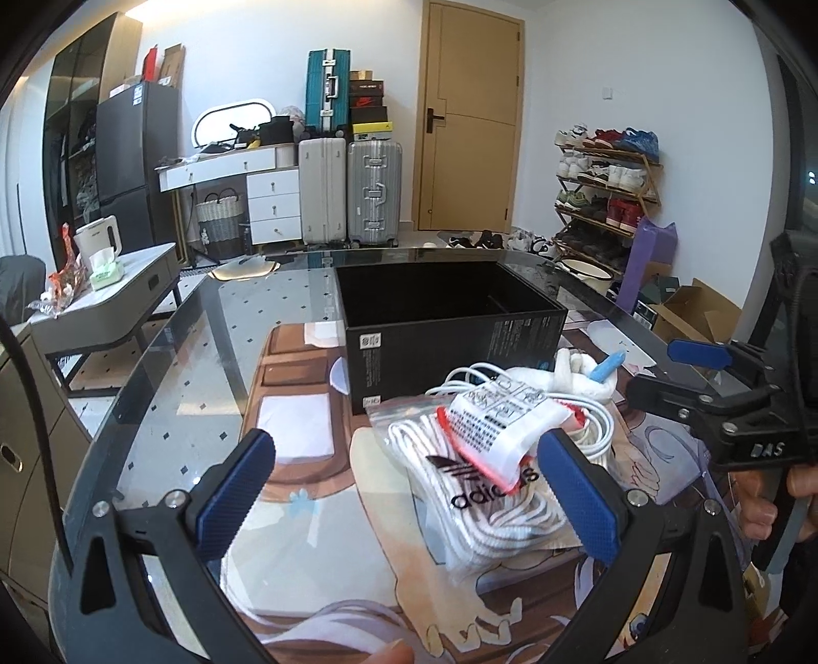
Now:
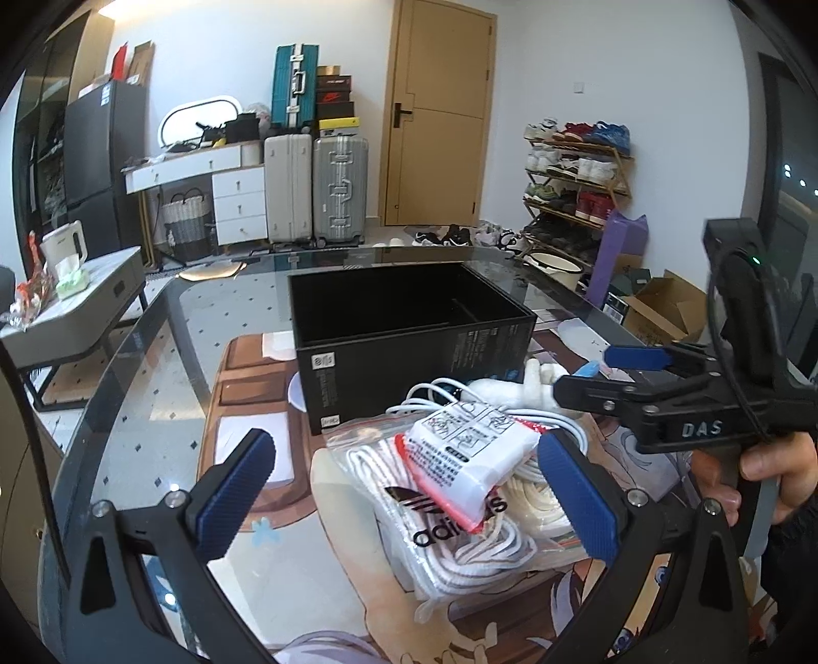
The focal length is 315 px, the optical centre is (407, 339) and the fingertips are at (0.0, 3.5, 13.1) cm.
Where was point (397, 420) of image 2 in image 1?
[436, 400]
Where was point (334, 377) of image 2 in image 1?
[379, 358]
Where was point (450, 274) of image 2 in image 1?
[485, 271]
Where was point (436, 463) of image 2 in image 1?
[476, 430]
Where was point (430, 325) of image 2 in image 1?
[465, 320]
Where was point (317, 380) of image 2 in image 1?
[363, 360]
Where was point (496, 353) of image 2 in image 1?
[529, 343]
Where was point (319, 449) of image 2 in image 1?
[359, 427]
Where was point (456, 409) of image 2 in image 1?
[493, 385]
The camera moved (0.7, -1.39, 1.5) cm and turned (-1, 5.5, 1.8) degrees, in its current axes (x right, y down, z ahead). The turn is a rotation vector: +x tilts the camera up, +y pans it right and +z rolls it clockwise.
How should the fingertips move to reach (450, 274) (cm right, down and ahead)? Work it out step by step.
In image 1: (485, 271)
Lens distortion: small
With the camera's turn undone = (485, 271) rotated by (1, -5.5, -1.8) degrees = (452, 265)
Disparity in y = 265 − 274 = -9 px, too small to triangulate
Depth by eye ≈ 31.9 cm
Right of the camera ≈ 4.4 cm
Down from the camera ≈ -6.8 cm
From the fingertips = (right, down, depth) − fingertips = (4.4, -6.8, 31.9) − (0.0, 3.5, 13.1) = (4.4, -10.3, 18.8) cm
Between the fingers? no
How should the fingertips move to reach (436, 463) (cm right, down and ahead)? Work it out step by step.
In image 1: (476, 430)
Lens distortion: too large to triangulate
Depth by eye ≈ 12.4 cm
Right of the camera ≈ 1.2 cm
Down from the camera ≈ 5.2 cm
From the fingertips = (right, down, depth) − fingertips = (1.2, 5.2, 12.4) − (0.0, 3.5, 13.1) = (1.2, 1.7, -0.7) cm
Between the fingers? maybe
